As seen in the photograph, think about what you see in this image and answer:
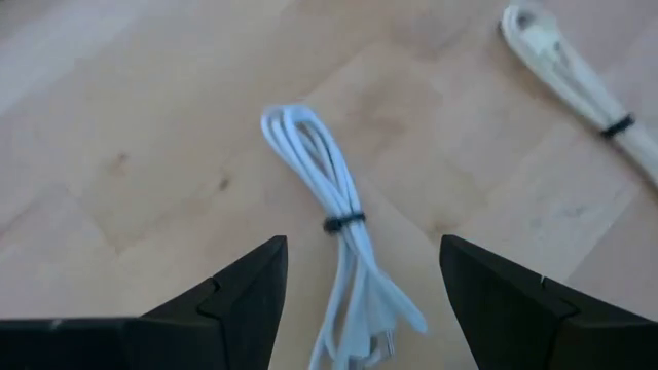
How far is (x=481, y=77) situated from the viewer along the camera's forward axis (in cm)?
16.4

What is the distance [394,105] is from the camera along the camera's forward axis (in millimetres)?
160

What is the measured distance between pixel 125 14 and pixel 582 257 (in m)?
0.250

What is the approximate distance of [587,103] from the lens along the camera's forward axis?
0.154m

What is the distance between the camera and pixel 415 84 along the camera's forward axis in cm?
16.3

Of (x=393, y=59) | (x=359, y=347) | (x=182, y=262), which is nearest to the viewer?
(x=359, y=347)

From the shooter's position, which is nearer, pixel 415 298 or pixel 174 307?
pixel 174 307

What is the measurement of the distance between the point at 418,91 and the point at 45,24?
197 millimetres

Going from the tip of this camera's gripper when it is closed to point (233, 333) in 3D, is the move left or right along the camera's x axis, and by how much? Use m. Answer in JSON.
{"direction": "left", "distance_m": 0.029}

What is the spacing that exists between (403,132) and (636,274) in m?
0.115

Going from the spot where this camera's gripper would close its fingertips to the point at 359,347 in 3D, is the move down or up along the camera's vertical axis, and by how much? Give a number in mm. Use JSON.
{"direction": "down", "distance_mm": 39}

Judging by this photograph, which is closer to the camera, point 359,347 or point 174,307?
point 174,307

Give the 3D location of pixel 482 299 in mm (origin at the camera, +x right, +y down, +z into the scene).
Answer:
(37, 27, 82)

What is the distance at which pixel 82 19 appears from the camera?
0.174 m

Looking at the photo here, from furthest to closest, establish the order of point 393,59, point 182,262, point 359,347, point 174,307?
1. point 393,59
2. point 182,262
3. point 359,347
4. point 174,307

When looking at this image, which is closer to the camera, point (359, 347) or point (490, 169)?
point (359, 347)

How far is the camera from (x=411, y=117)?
15.8 centimetres

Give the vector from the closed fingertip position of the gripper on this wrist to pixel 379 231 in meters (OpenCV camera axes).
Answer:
(0.011, 0.000, 0.034)

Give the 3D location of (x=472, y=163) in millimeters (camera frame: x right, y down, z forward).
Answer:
(64, -11, 152)

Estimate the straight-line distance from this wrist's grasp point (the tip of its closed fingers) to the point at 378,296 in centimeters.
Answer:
2.0

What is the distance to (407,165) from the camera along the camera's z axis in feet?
0.498

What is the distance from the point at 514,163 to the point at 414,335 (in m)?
0.088

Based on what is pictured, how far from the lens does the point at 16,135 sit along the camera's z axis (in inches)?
6.17

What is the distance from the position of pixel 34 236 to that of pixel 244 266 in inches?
4.93

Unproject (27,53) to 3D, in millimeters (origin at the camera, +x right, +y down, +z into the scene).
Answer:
(-155, -69, 169)

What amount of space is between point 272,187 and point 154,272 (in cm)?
6.1

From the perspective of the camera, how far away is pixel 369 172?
0.495 feet
